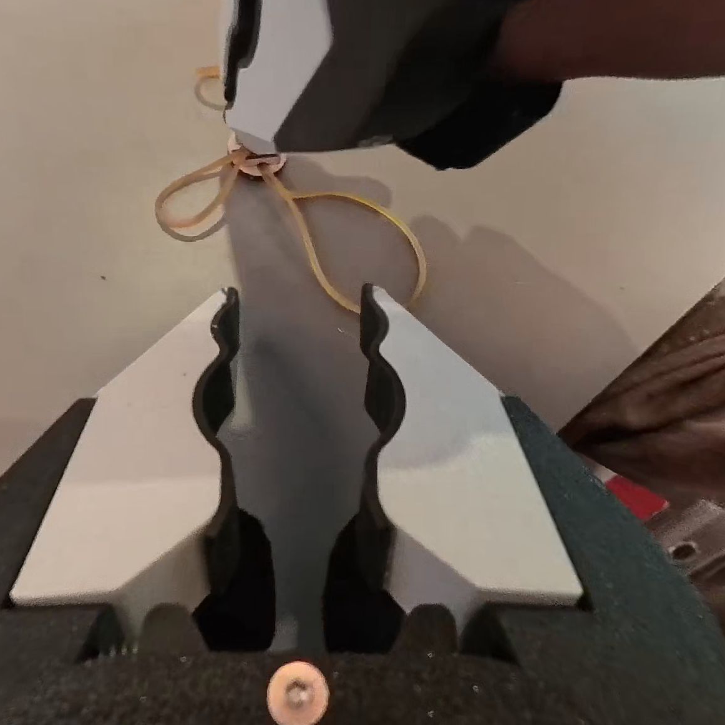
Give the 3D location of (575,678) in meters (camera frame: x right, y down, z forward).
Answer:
(0.022, 0.034, 0.059)

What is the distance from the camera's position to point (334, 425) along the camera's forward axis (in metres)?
0.160

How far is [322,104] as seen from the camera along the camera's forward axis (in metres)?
0.083

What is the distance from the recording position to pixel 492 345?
183 mm

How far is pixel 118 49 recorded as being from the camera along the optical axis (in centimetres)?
16.8

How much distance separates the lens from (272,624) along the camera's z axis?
5.57 inches

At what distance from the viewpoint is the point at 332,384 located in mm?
163

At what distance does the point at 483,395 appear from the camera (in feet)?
0.325

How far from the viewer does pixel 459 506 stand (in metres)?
0.077

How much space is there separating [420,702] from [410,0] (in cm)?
7.4

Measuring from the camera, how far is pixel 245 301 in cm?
16.1

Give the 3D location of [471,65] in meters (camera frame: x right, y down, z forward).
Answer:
(0.014, -0.039, 0.067)

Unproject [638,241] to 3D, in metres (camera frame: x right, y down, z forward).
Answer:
(0.107, -0.049, 0.212)

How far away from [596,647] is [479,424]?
0.037 metres
